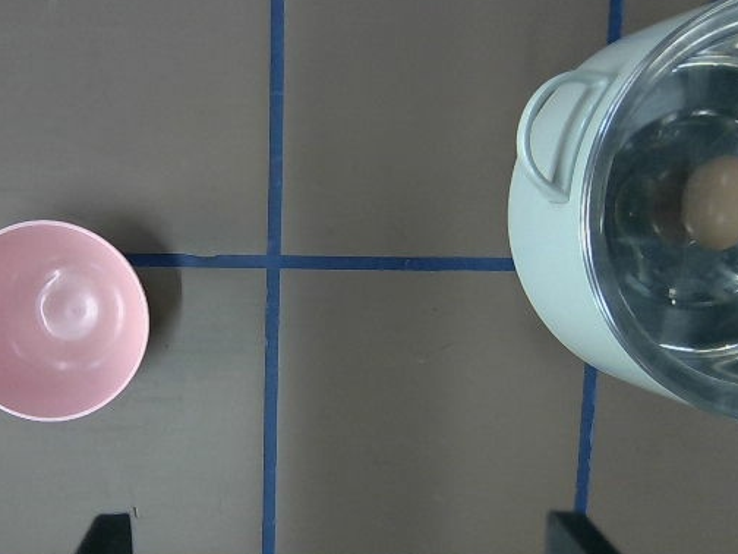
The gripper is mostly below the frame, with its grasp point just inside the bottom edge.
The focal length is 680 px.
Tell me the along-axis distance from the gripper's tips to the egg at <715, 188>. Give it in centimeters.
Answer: Looking down the gripper's axis, the fingertips are behind the egg at <715, 188> by 27.9cm.
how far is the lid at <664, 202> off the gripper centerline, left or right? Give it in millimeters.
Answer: The left-right offset of the lid at <664, 202> with respect to the end effector is 246mm to the right.
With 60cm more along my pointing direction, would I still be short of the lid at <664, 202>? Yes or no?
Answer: No
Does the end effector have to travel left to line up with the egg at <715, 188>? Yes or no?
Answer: No
